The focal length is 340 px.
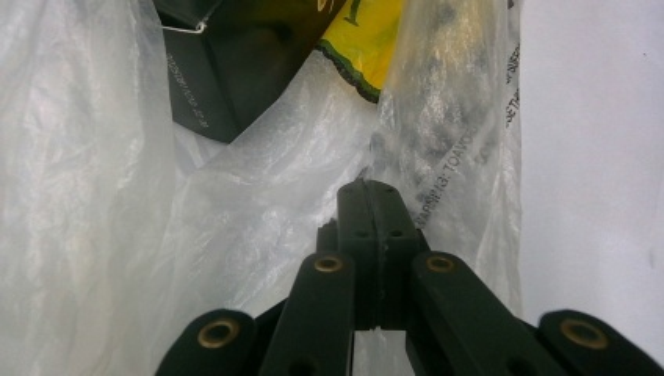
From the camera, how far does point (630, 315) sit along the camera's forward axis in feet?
0.369

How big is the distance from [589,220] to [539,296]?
0.037 meters

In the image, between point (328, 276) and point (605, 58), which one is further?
point (605, 58)

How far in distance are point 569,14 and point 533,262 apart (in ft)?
0.399

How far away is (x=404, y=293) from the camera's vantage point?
0.075m

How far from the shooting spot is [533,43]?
0.490 ft

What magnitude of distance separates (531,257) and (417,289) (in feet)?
0.230

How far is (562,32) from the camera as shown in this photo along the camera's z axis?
0.503 feet

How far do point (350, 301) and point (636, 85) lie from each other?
0.168 meters

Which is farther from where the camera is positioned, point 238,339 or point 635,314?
point 635,314

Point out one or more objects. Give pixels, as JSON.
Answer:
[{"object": "black box", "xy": [227, 71]}, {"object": "yellow packet", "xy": [364, 39]}]

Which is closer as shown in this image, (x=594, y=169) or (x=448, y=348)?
(x=448, y=348)

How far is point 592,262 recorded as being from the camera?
4.63 inches

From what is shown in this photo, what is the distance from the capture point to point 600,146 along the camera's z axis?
0.440 ft

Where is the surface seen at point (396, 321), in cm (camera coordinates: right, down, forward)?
(1.4, 3.0, 7.5)

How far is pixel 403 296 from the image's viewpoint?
0.246 feet

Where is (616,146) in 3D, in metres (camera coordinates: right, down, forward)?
(0.114, -0.017, 0.135)

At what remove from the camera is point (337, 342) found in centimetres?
5.3
